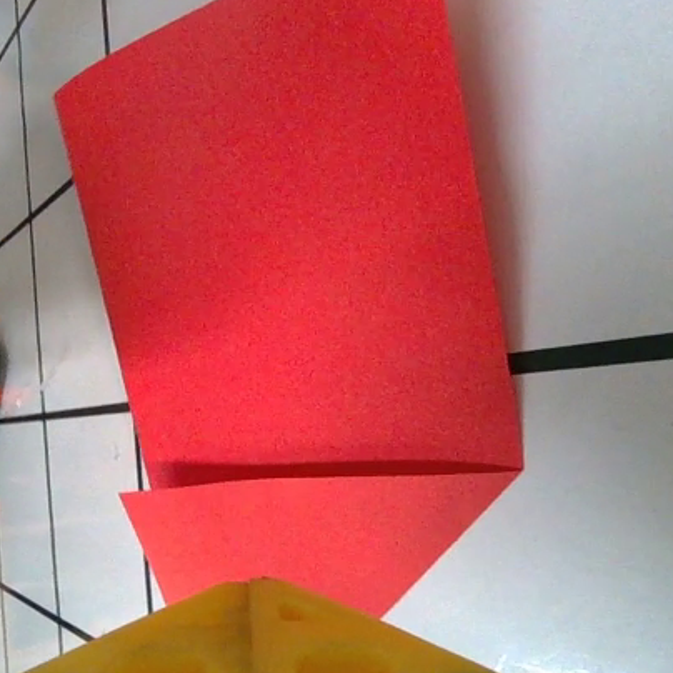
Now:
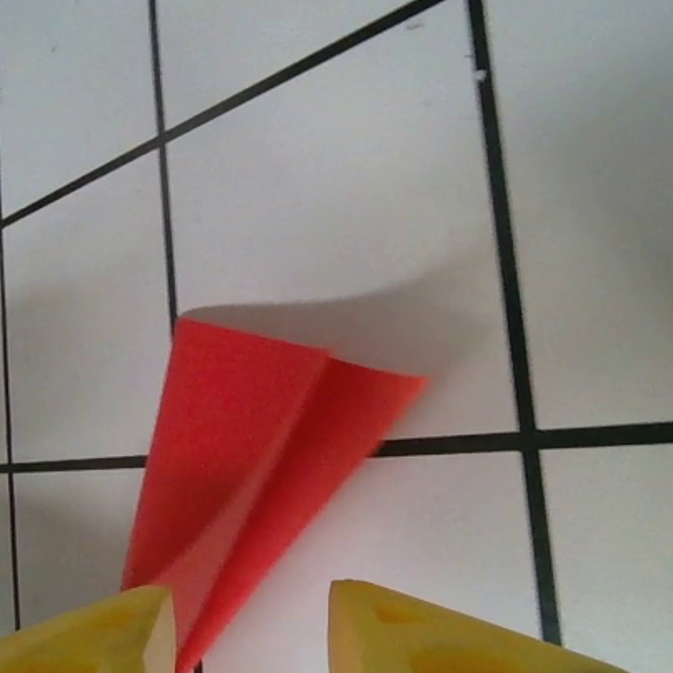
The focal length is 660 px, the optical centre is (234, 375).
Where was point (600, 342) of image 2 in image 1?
out of view
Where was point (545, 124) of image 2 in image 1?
out of view
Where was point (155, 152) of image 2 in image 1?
hidden
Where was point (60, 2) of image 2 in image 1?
out of view
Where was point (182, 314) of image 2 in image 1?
hidden
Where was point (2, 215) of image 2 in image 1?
hidden
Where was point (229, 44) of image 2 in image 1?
out of view
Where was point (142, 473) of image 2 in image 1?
moved
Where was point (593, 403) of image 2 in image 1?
out of view
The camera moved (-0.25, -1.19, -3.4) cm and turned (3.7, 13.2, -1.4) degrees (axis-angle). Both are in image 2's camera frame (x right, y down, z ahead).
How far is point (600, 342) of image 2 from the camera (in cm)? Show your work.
Match in image 1: out of view, so can't triangulate
Depth ~ 12.4 cm
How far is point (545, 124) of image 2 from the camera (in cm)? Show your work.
Match in image 1: out of view, so can't triangulate
Depth ~ 13.1 cm
